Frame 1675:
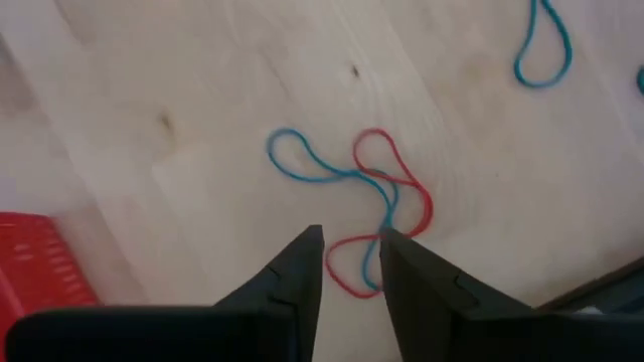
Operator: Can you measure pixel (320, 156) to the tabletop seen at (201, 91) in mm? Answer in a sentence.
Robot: The tabletop seen at (201, 91) lies at a distance from pixel (320, 156) of about 91 mm.
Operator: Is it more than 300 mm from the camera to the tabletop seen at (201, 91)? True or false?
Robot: False.
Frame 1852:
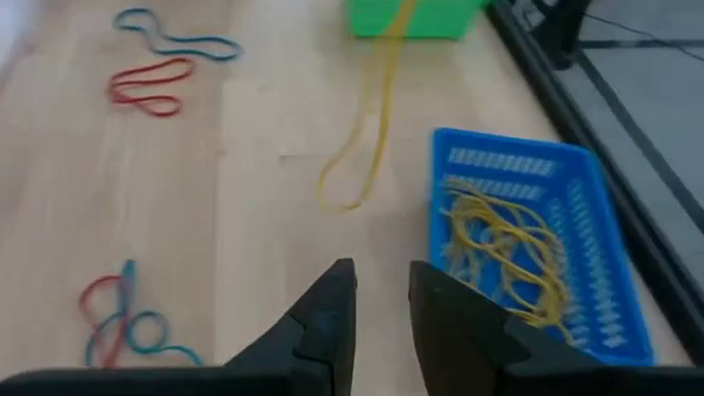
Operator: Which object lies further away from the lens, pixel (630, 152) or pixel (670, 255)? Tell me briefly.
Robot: For pixel (630, 152) versus pixel (670, 255), the deeper object is pixel (630, 152).
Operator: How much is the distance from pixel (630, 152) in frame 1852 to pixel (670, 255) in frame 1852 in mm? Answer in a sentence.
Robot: distance from pixel (630, 152) in frame 1852 to pixel (670, 255) in frame 1852 is roughly 1589 mm
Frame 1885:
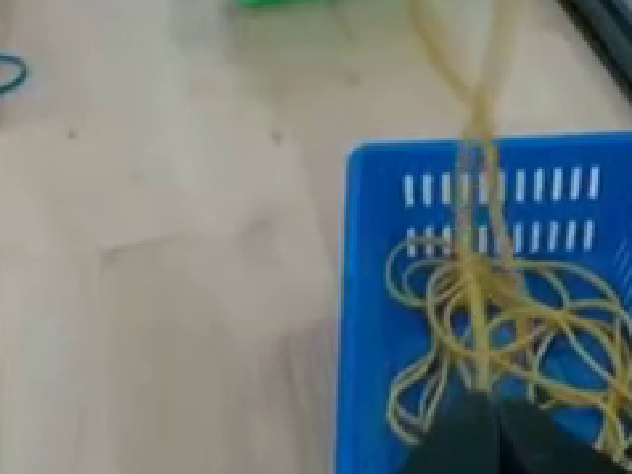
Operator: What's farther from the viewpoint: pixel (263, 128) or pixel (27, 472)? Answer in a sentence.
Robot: Looking at pixel (263, 128) and pixel (27, 472), the one further back is pixel (263, 128).
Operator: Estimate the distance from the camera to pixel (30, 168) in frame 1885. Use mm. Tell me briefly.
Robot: The scene depth at pixel (30, 168) in frame 1885 is 422 mm.
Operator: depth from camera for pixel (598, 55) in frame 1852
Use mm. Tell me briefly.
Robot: Pixel (598, 55) in frame 1852 sits 2020 mm from the camera.
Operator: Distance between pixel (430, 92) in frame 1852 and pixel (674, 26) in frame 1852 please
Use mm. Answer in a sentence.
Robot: The distance of pixel (430, 92) in frame 1852 from pixel (674, 26) in frame 1852 is about 2590 mm.
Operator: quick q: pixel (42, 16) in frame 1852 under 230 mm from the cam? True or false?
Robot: False.
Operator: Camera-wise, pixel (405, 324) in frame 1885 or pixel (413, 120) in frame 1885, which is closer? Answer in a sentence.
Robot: Of pixel (413, 120) in frame 1885 and pixel (405, 324) in frame 1885, the one nearer the lens is pixel (405, 324) in frame 1885.
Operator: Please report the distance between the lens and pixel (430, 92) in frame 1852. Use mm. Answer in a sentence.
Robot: Pixel (430, 92) in frame 1852 lies at roughly 409 mm from the camera.
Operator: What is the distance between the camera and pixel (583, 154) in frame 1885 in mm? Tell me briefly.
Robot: Pixel (583, 154) in frame 1885 sits 310 mm from the camera.
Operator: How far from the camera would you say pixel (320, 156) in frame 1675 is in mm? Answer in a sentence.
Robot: As far as I can tell, pixel (320, 156) in frame 1675 is 213 mm from the camera.
